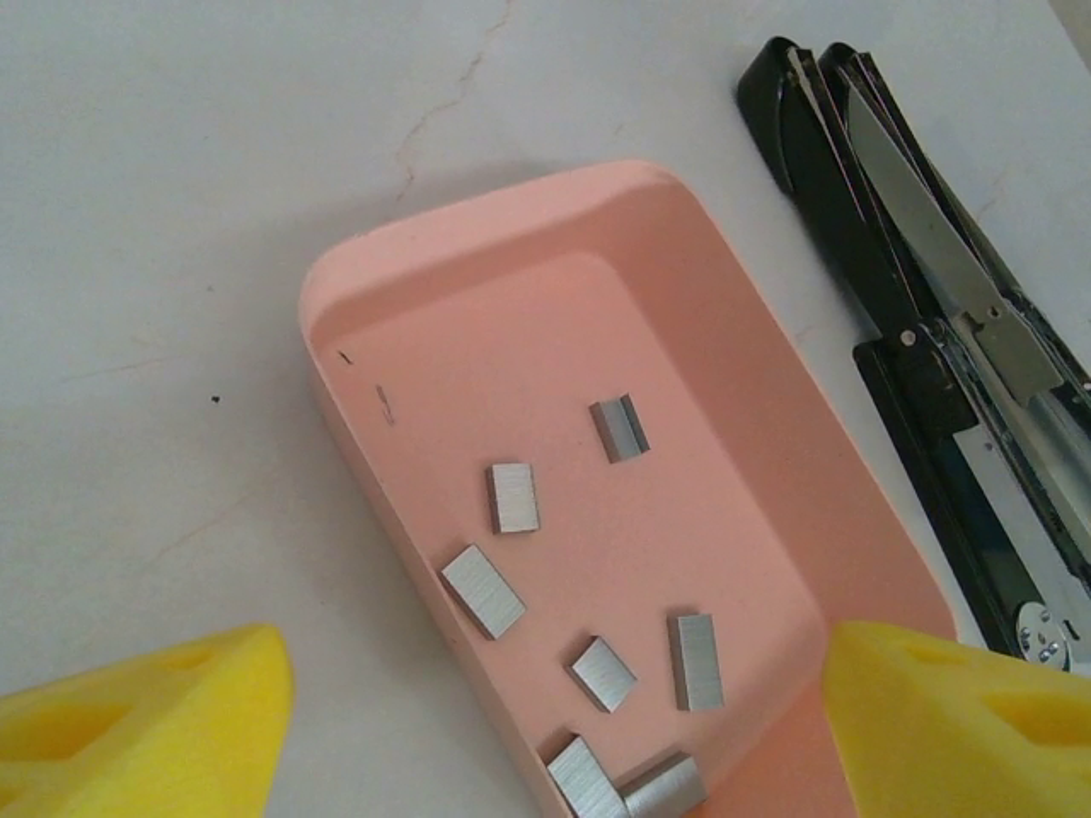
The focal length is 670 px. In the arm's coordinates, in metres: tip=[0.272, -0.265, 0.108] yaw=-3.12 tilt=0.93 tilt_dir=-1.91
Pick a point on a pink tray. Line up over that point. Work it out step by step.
Pink tray: at (427, 290)
Going straight down, the gripper lands at: (403, 672)
Gap right in the picture ≈ -0.004 m
Gap up in the picture ≈ 0.107 m
Picture right, in the arm's axes = (cos(yaw), sin(yaw)) = (cos(-3.12), sin(-3.12)) = (-1.000, -0.022)
Picture up, in the arm's axes = (-sin(yaw), cos(yaw)) = (0.022, -1.000)
Move = gap right × picture right + gap up × picture up = -0.004 × (-1.000, -0.022) + 0.107 × (0.022, -1.000) = (0.006, -0.107) m
Target = tip + move = (0.272, -0.265) + (0.006, -0.107) = (0.278, -0.372) m
Length of the move = √(0.006² + (-0.107)²) = 0.107 m
Lined up before moving (within 0.02 m)? 0.107 ≥ 0.02, so no
